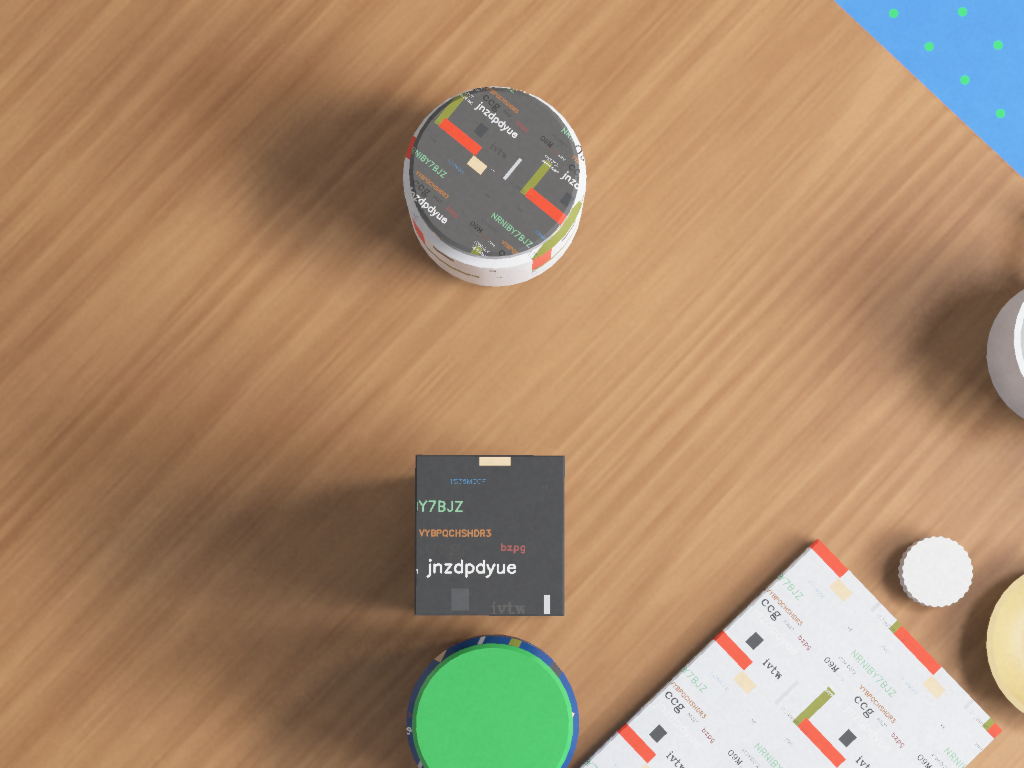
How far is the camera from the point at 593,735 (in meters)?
1.48

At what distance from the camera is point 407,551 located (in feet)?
4.86

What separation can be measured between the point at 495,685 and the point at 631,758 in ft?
0.39

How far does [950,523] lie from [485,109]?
317 mm

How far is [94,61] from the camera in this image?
4.918ft

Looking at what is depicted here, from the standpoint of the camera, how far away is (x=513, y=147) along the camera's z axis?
1.39m

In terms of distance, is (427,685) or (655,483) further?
(655,483)

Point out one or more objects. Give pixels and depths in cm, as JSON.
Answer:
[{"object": "box", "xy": [489, 535], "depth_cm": 128.5}]

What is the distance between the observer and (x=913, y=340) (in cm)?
148.9

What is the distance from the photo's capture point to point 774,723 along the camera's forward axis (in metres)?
1.46

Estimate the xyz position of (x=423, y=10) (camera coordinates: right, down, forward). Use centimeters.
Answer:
(-4.4, -18.8, 150.1)

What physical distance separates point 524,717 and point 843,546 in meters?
0.20

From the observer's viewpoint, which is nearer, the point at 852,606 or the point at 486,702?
the point at 486,702

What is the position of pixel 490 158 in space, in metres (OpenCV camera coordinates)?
(-0.010, -0.105, 1.387)

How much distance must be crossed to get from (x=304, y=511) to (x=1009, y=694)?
0.36 metres

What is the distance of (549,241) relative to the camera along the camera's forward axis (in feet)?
4.60

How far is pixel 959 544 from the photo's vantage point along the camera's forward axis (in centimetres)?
148.2

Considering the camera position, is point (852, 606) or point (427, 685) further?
point (852, 606)
